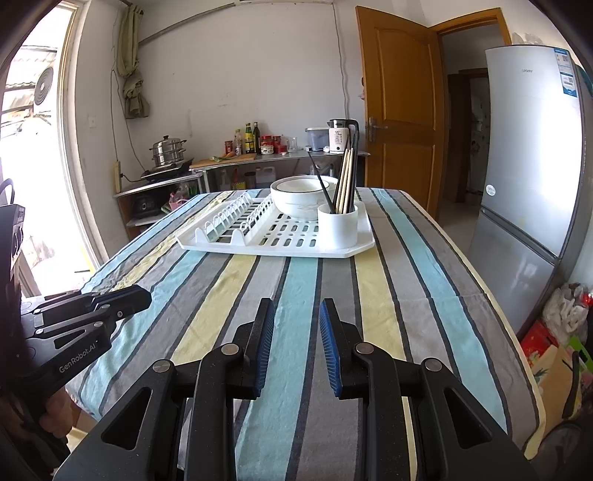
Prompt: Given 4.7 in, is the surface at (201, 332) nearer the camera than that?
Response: No

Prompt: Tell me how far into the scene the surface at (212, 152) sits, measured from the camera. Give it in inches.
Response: 66.7 in

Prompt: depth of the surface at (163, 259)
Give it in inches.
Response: 15.5 in

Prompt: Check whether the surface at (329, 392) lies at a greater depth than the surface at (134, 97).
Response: No

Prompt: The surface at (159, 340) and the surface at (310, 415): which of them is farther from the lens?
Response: The surface at (159, 340)

